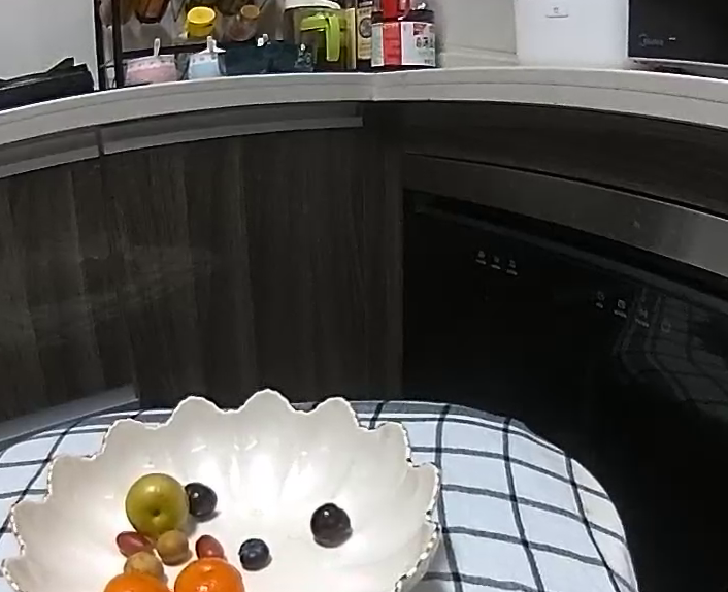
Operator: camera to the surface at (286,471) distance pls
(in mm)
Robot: Around 483 millimetres.
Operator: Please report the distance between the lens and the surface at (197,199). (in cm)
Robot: The depth is 80.4 centimetres.
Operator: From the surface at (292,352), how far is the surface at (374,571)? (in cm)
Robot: It's about 57.4 centimetres.
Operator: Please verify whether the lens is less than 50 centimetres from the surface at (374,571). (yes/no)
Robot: Yes
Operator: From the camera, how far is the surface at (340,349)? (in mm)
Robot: That's 975 millimetres.
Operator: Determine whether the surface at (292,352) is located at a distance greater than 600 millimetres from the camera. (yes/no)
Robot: Yes
